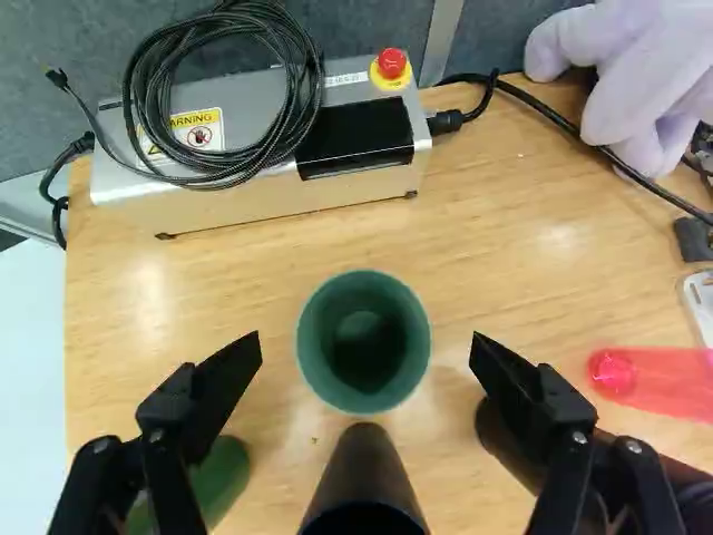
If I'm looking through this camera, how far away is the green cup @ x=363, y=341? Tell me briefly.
The green cup @ x=363, y=341 sits about 324 millimeters away.
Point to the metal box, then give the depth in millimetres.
x=256, y=190, 292 millimeters
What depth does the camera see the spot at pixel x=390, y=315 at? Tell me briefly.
About 298 millimeters.
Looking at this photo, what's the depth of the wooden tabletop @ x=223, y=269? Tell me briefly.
I'd estimate 353 millimeters.
